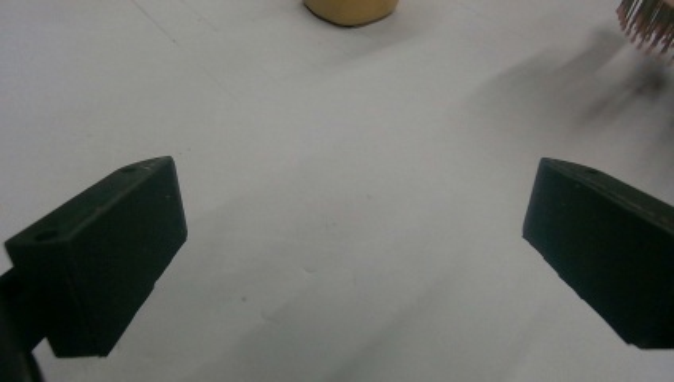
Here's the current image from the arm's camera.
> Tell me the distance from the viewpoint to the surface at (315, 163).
About 17.6 centimeters.
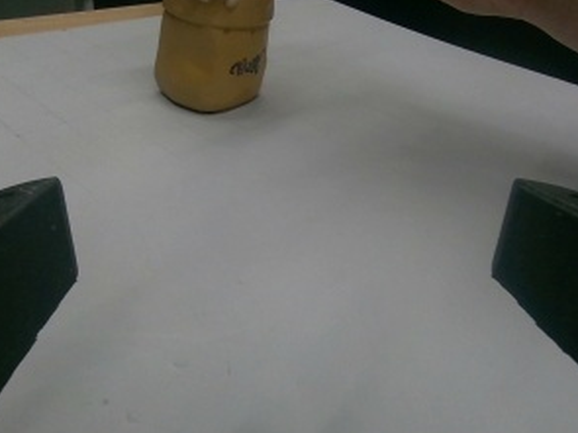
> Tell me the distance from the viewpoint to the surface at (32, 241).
About 7.0 centimeters.
